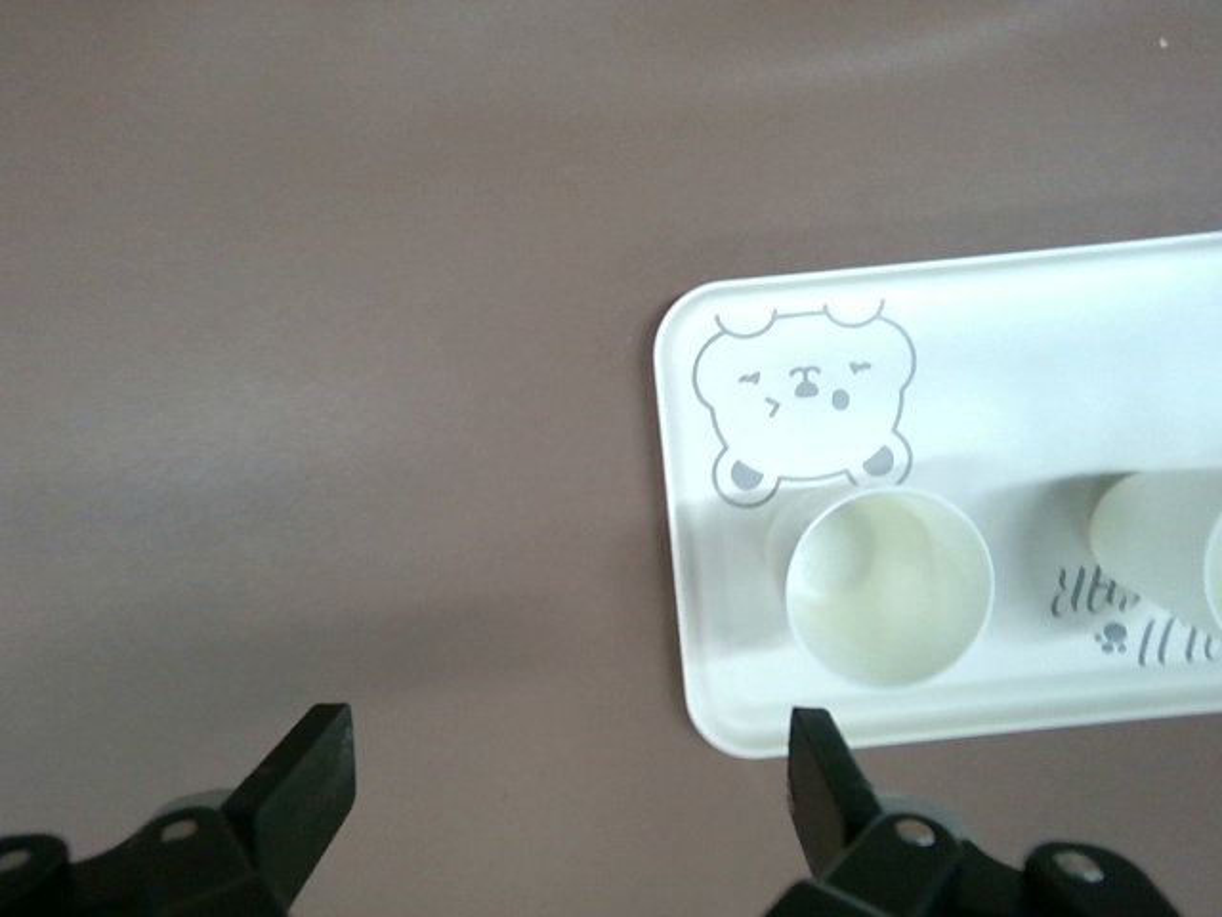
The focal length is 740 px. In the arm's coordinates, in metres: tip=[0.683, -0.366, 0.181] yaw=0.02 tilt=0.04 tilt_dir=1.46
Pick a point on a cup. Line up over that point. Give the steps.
Cup: at (1156, 524)
Where the gripper would land: (594, 577)
Gap right in the image ≈ 0.232 m
Gap up in the image ≈ 0.027 m
Image right, in the arm's axes = (cos(yaw), sin(yaw)) = (cos(0.02), sin(0.02)) = (1.000, 0.020)
Image up, in the arm's axes = (-sin(yaw), cos(yaw)) = (-0.020, 1.000)
Move = gap right × image right + gap up × image up = 0.232 × (1.000, 0.020) + 0.027 × (-0.020, 1.000) = (0.231, 0.032) m
Goal = tip + move = (0.683, -0.366) + (0.231, 0.032) = (0.914, -0.334) m
Length of the move = √(0.231² + 0.032²) = 0.233 m
Lined up to begin with (within 0.02 m)? 0.233 ≥ 0.02, so no
